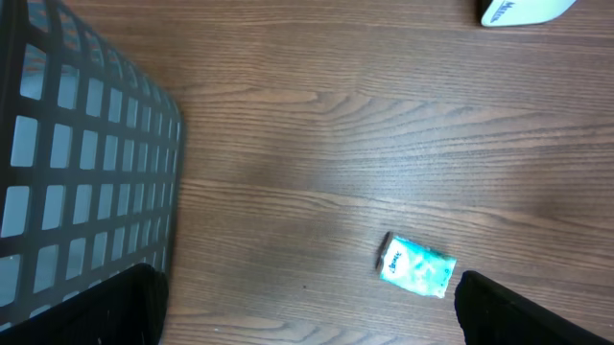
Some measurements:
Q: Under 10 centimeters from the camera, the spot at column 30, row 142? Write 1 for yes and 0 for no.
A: 0
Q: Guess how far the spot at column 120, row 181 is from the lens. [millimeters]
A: Close to 248 millimeters.
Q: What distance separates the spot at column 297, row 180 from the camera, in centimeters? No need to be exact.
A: Somewhere near 38 centimeters.
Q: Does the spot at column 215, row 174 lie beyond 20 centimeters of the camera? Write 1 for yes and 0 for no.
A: 1
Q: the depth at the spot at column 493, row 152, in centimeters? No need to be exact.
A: 37 centimeters, roughly.
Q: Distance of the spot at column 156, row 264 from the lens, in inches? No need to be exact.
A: 13 inches from the camera.
